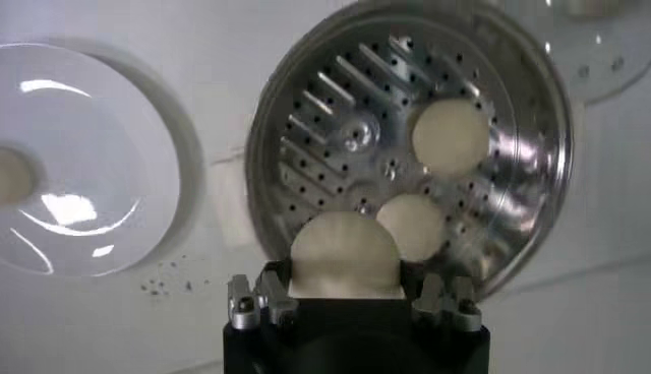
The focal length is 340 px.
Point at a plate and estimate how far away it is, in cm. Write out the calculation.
Location: (92, 182)
Endpoints: (90, 57), (90, 274)
Size in pixels = 274 - 57 = 217 px
Real size ~ 31.3 cm
Distance = focal length * real size / size in pixels = 340 * 31.3 / 217 = 49.0 cm
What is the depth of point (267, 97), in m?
0.269
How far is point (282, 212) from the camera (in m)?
0.372
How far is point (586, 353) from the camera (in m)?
0.665
